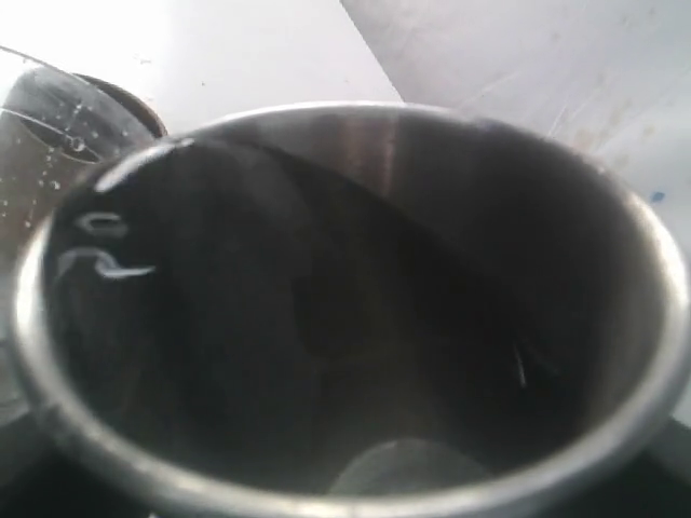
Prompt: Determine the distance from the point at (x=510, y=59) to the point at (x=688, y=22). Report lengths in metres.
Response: 0.195 m

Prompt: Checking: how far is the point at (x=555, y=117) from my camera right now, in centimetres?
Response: 61.2 cm

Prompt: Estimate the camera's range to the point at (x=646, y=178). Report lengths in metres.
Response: 0.532 m

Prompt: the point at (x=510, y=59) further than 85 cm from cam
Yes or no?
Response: no

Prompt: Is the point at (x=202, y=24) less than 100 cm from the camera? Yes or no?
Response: yes

